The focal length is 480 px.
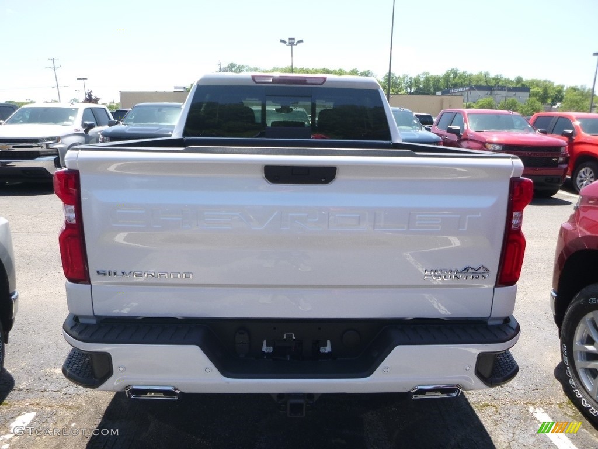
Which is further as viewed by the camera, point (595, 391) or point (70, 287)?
point (595, 391)

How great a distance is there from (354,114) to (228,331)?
2578 mm

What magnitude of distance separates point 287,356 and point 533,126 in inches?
510

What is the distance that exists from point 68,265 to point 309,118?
264 cm

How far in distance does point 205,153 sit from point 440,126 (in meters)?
13.3

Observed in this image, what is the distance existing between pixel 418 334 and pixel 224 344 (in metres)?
0.97

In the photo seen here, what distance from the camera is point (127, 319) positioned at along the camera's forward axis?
2359mm

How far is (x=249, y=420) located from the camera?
3.08 m

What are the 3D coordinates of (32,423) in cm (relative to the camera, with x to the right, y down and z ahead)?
(-167, 125, 302)

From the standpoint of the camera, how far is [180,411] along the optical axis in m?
3.17

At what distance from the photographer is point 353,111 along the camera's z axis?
4.32 metres

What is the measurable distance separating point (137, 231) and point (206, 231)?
12.5 inches

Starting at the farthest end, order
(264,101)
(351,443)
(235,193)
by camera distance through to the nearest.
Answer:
(264,101)
(351,443)
(235,193)

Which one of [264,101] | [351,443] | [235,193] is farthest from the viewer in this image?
[264,101]

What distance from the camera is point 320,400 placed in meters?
3.32

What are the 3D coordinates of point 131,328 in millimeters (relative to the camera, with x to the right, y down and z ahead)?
(-809, 501, 2324)

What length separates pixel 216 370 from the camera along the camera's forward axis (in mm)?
2281

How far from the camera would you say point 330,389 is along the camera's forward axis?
2.34 meters

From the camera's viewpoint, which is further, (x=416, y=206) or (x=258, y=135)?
(x=258, y=135)

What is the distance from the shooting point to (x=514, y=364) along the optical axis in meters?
2.53

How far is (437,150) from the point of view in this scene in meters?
3.36

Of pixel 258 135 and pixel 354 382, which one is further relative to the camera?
pixel 258 135

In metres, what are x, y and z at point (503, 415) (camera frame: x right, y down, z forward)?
(1.36, 1.27, 3.21)
